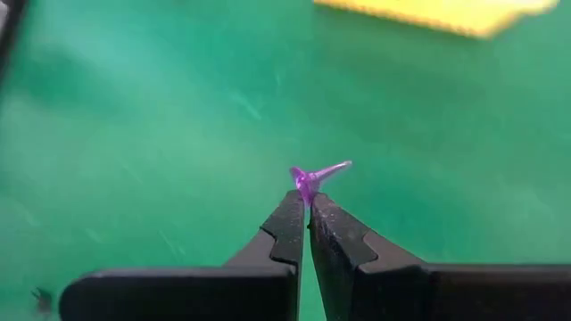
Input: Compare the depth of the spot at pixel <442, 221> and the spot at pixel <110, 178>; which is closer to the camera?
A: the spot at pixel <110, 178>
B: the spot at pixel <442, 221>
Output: B
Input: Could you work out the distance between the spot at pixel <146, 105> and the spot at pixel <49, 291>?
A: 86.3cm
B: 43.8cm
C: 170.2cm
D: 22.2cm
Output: D
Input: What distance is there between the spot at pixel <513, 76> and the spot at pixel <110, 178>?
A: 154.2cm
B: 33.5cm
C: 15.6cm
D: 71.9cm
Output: B
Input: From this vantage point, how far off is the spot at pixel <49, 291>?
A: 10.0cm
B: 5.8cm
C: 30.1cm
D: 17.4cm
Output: C
